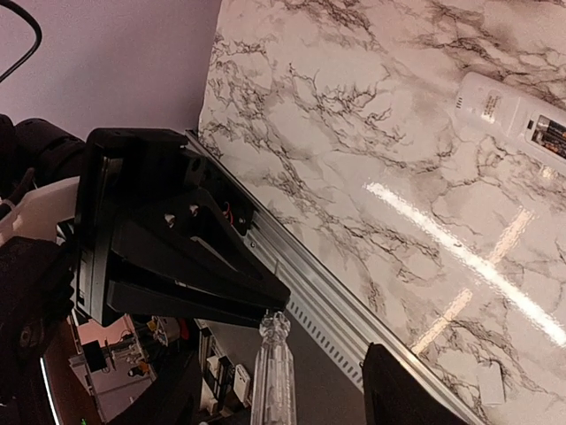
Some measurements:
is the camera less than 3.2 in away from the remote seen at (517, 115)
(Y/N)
N
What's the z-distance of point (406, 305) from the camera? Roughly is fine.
around 12 in
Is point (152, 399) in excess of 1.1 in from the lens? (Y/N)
Y
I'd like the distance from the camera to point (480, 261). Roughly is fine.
around 9 in
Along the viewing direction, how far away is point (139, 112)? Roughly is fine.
around 23 in
